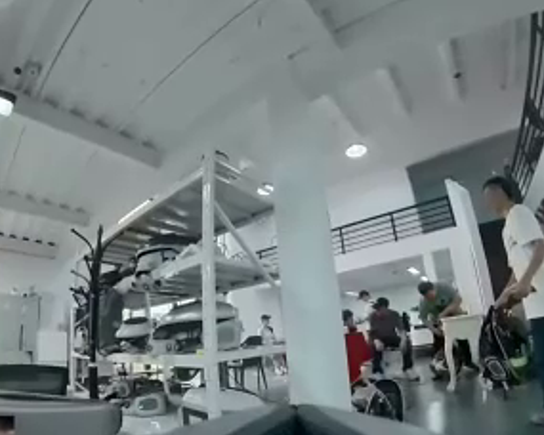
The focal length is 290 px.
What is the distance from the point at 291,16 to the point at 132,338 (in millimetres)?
2021

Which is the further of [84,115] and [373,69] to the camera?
[84,115]

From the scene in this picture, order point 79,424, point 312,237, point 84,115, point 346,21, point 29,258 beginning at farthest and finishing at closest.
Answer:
point 29,258 > point 84,115 > point 346,21 > point 312,237 > point 79,424

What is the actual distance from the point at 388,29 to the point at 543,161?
3.205 m

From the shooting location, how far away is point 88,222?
3471 mm

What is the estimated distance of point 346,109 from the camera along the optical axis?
5.606 metres

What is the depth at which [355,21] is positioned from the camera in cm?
152.5

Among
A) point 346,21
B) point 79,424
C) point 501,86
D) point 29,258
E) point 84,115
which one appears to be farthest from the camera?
point 501,86

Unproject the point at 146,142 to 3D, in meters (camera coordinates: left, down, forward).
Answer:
(1.062, -0.651, 2.362)

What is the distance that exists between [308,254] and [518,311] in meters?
1.998

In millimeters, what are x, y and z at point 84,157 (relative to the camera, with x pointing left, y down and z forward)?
(1732, -592, 2469)

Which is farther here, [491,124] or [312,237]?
[491,124]

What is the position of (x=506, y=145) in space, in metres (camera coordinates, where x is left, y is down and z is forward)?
(-4.754, -1.628, 4.853)

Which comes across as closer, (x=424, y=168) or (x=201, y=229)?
(x=201, y=229)

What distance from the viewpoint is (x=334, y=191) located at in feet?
22.946

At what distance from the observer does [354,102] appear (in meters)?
5.419

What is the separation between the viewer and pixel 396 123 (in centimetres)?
620.5

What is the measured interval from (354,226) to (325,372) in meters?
5.483

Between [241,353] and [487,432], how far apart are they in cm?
148.3

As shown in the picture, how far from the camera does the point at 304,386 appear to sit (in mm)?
1108

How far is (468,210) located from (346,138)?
13.480 ft

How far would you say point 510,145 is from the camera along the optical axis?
4803 millimetres

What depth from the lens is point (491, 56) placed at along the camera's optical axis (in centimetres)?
423.5
